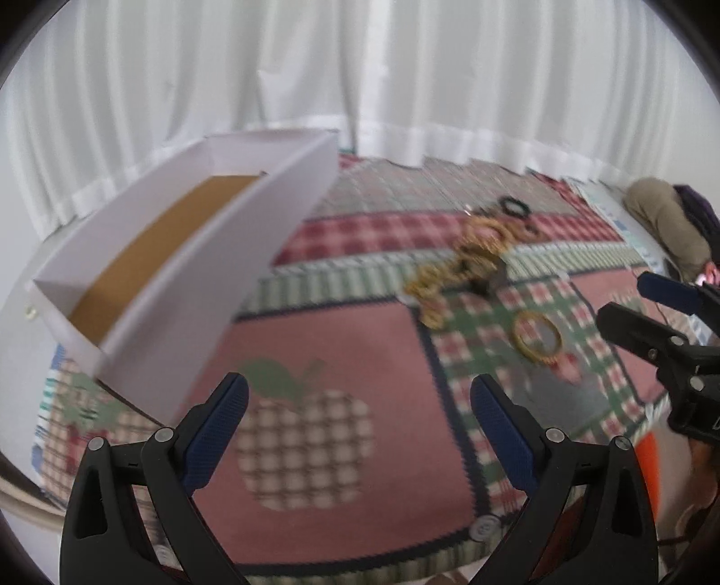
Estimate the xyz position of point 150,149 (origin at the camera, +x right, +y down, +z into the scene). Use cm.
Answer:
(-51.7, -37.0, 47.3)

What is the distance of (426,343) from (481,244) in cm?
18.3

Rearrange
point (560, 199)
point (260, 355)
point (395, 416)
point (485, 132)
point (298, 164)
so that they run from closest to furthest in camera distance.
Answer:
1. point (395, 416)
2. point (260, 355)
3. point (298, 164)
4. point (560, 199)
5. point (485, 132)

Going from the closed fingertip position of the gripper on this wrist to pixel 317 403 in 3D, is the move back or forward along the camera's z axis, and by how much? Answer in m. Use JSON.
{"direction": "forward", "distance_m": 0.080}

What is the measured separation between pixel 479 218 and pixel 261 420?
0.396m

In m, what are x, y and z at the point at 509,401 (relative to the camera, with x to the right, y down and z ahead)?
(0.054, 0.037, 0.084)

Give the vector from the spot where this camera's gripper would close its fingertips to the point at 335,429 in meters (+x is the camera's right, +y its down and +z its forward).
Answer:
(-0.016, 0.066, 0.066)

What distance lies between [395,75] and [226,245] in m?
0.484

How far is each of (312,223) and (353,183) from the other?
14.9 cm

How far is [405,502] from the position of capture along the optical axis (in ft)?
0.501

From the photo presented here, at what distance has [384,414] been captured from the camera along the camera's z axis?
8.05 inches

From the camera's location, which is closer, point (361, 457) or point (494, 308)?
point (361, 457)

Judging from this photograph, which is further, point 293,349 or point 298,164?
point 298,164

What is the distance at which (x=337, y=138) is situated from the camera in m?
0.423

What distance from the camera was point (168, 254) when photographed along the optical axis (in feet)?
1.103

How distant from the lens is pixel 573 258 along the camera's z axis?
35.0cm

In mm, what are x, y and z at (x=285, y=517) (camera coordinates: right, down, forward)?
(-50, 153, 144)

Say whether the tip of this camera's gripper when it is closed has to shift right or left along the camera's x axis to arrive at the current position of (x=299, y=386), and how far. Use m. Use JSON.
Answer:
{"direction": "left", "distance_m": 0.048}

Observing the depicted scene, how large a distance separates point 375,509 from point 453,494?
57 millimetres

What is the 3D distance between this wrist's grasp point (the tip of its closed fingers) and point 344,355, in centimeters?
11.3

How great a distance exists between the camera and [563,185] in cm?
57.4

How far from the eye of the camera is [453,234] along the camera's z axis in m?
0.373

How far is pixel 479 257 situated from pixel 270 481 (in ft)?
1.038

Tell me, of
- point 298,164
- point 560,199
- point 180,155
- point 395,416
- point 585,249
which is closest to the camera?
point 395,416

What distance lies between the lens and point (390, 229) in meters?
0.375

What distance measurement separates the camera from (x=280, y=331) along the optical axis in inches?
10.15

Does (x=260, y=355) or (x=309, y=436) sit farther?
(x=260, y=355)
